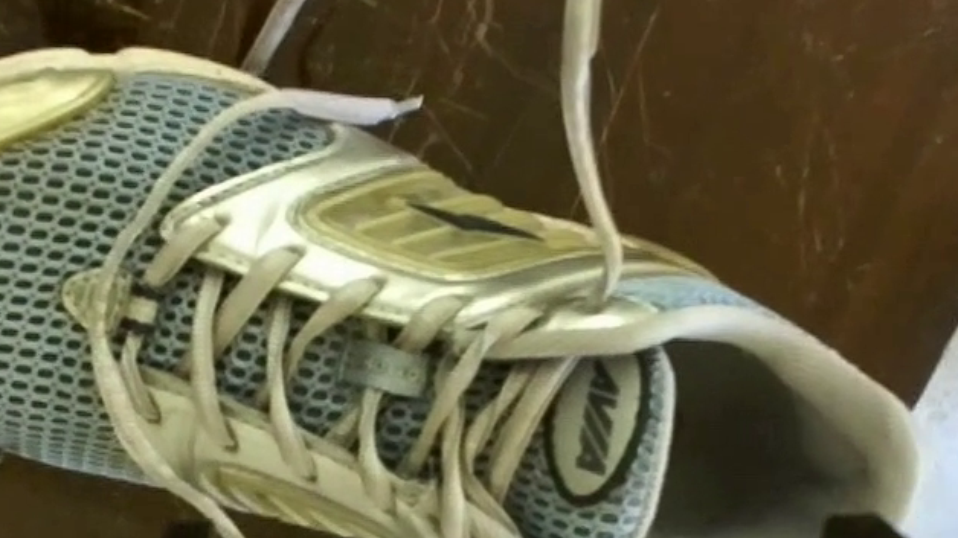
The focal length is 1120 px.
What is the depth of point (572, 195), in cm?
33.0
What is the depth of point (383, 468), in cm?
22.8
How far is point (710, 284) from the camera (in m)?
0.255
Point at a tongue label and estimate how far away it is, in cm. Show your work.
Position in the image: (601, 403)
Opposite edges: (595, 360), (595, 502)
Size in the image = 502 − 360 = 142 px
Actual size ≈ 3.0 cm
Distance = focal length × actual size ÷ size in the image = 1120 × 3.0 ÷ 142 = 23.7 cm
